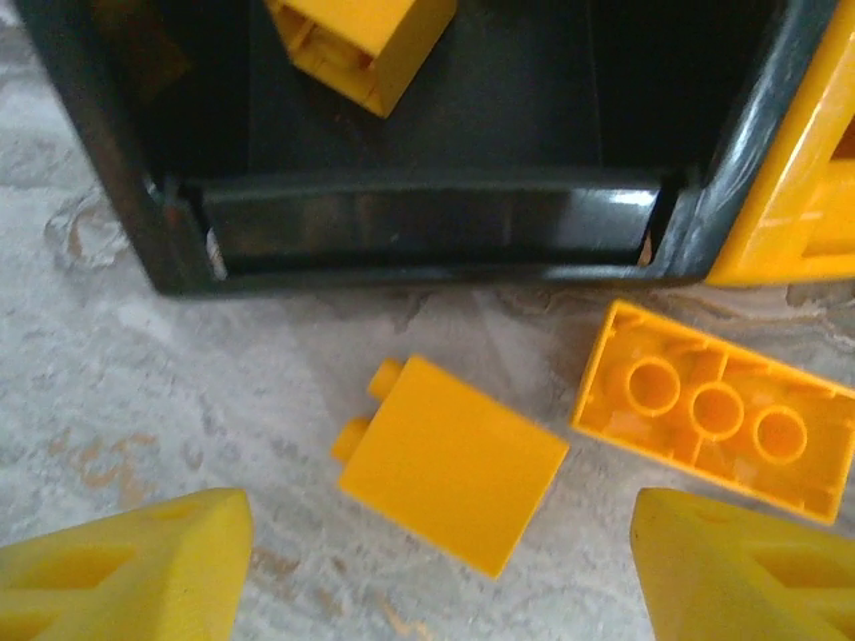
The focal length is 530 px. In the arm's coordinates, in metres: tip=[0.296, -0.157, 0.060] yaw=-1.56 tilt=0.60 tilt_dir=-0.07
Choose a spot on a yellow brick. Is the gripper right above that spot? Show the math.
Yellow brick: pixel (450, 461)
Where the gripper would land: (437, 503)
Gap right in the picture: about 0.002 m
Gap up in the picture: about 0.008 m
Picture right, in the arm's axes = (cos(yaw), sin(yaw)) = (cos(-1.56), sin(-1.56)) = (0.011, -1.000)
Picture up, in the arm's axes = (-sin(yaw), cos(yaw)) = (1.000, 0.011)
Move = gap right * picture right + gap up * picture up = 0.002 * (0.011, -1.000) + 0.008 * (1.000, 0.011) = (0.008, -0.002) m
Goal = tip + move = (0.296, -0.157) + (0.008, -0.002) = (0.304, -0.159) m
Length of the move = sqrt(0.008^2 + (-0.002)^2) = 0.008 m
Lined up (within 0.02 m)? 0.008 < 0.02, so yes
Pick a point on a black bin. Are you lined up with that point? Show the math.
Black bin: pixel (428, 227)
Where the gripper would land: (437, 503)
Gap right in the picture: about -0.002 m
Gap up in the picture: about 0.055 m
Picture right, in the arm's axes = (cos(yaw), sin(yaw)) = (cos(-1.56), sin(-1.56)) = (0.011, -1.000)
Picture up, in the arm's axes = (-sin(yaw), cos(yaw)) = (1.000, 0.011)
Move = gap right * picture right + gap up * picture up = -0.002 * (0.011, -1.000) + 0.055 * (1.000, 0.011) = (0.055, 0.003) m
Goal = tip + move = (0.296, -0.157) + (0.055, 0.003) = (0.351, -0.154) m
Length of the move = sqrt(0.055^2 + 0.003^2) = 0.055 m
Lined up (within 0.02 m)? 0.055 >= 0.02, so no
